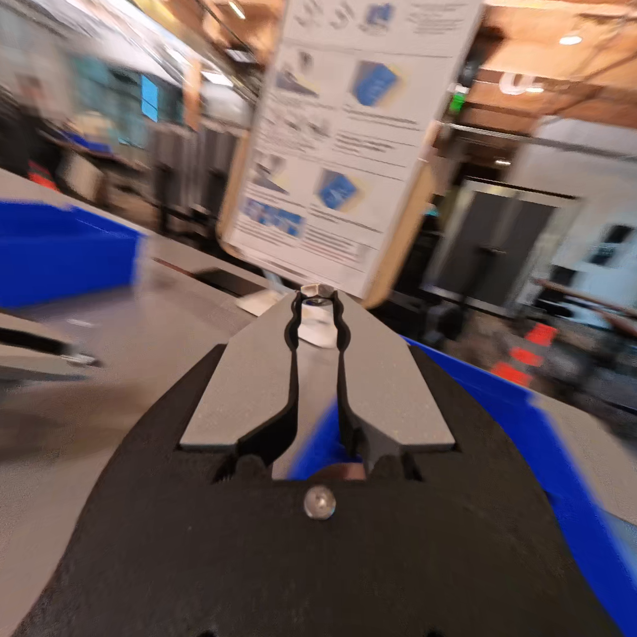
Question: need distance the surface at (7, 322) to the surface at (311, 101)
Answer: 18.3 in

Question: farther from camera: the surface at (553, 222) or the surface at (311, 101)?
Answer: The surface at (553, 222)

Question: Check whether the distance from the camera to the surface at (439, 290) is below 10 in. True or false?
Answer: False

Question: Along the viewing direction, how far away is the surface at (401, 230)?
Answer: 15.7 in

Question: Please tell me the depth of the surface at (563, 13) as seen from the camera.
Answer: 116.0 in

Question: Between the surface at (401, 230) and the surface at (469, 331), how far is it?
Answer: 132.5 in

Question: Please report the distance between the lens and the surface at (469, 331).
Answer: 128.9 in

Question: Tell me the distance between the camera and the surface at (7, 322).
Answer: 8.5 in

